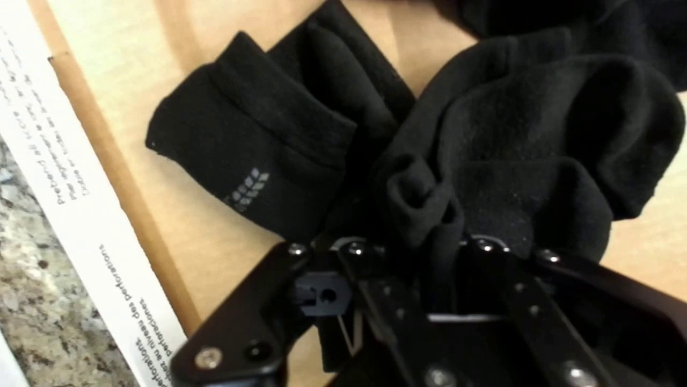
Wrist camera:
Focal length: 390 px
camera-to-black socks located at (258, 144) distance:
16.3 cm
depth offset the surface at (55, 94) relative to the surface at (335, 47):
2.4 cm
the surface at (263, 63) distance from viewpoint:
15.3 cm
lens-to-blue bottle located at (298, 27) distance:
can't see any blue bottle
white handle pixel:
not in view
